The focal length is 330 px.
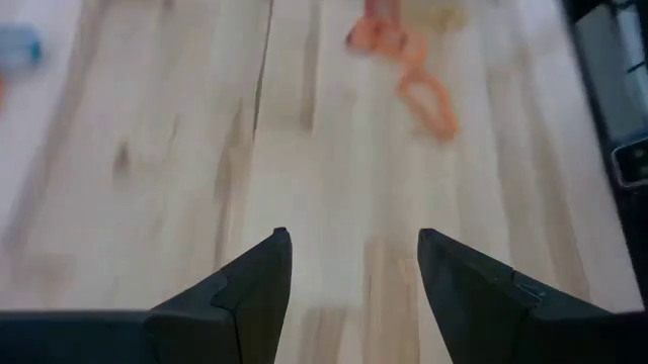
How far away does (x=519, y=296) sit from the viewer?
6.3 centimetres

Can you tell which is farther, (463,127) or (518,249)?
(463,127)

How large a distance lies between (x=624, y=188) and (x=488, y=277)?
0.364 m

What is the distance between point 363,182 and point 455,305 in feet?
0.587

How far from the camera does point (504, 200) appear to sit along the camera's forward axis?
291 mm

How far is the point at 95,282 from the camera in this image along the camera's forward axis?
0.620ft

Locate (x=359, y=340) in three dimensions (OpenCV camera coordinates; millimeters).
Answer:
(22, 104, 219)

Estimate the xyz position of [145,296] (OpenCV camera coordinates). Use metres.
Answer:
(-0.108, 0.066, 0.193)

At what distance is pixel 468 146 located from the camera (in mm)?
301

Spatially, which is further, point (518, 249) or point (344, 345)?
point (518, 249)

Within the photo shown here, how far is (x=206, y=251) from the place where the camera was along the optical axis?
211 millimetres

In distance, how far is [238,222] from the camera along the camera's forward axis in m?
0.222

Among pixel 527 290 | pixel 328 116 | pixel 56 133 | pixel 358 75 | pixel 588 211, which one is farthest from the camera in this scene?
pixel 588 211

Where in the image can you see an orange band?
[425, 93]

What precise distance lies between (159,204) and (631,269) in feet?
1.351

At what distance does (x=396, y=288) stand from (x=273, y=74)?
193mm

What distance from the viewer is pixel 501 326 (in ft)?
0.212

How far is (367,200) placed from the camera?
0.254m
